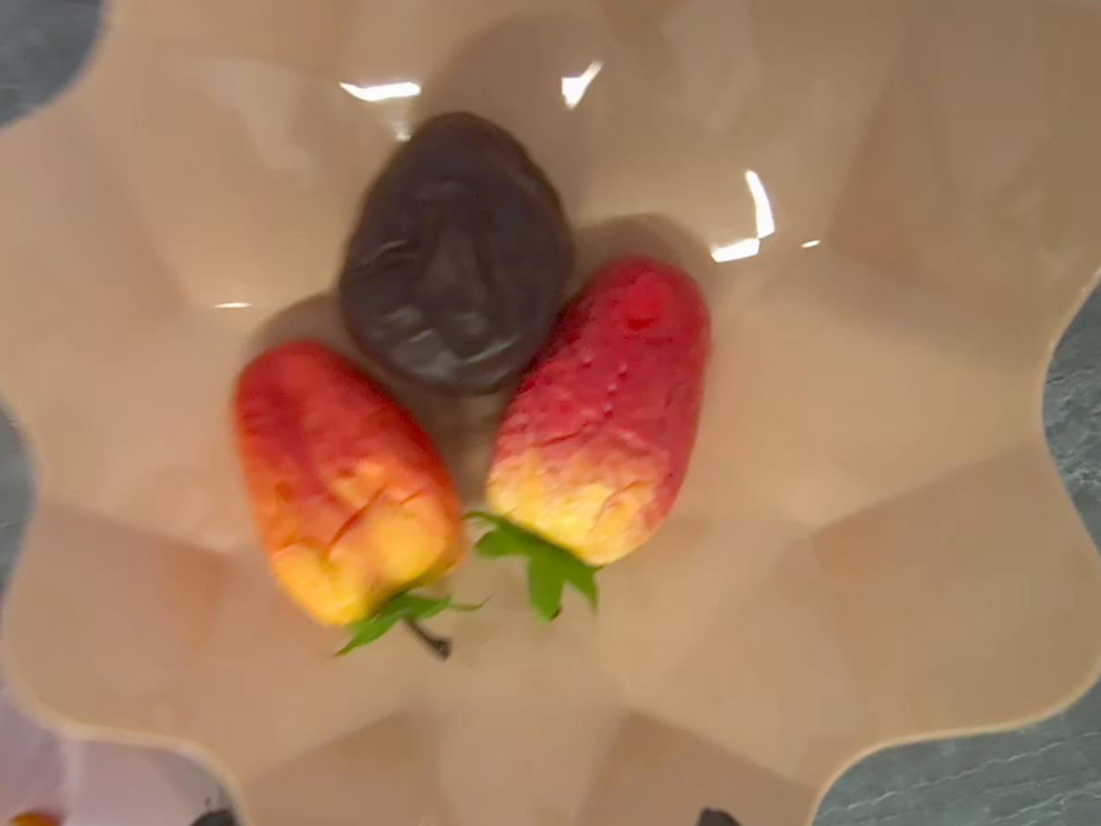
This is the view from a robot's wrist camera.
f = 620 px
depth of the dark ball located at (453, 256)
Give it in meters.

0.133 m

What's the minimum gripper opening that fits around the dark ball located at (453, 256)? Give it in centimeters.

4.7 cm

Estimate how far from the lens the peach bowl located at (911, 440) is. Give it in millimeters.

147 mm

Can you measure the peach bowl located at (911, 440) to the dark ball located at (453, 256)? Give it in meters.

0.114 m

